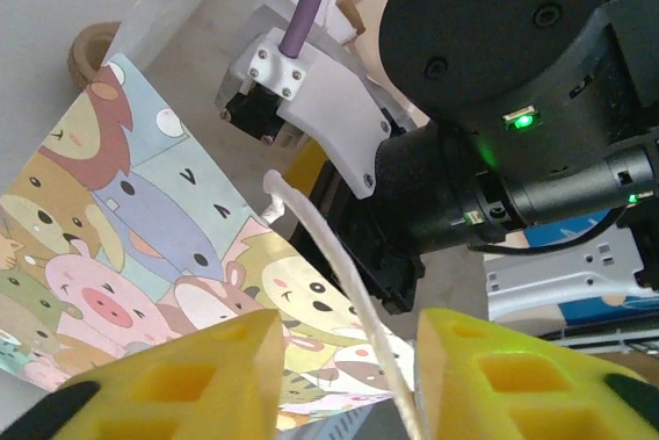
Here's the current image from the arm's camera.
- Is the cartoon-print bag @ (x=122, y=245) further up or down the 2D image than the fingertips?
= up
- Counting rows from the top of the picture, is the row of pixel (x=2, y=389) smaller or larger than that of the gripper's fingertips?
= larger
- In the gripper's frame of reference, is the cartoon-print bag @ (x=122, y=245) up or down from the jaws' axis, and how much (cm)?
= down 3.7
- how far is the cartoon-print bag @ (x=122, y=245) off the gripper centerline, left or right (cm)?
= left 9.0
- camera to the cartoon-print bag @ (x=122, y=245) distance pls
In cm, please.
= 18.2
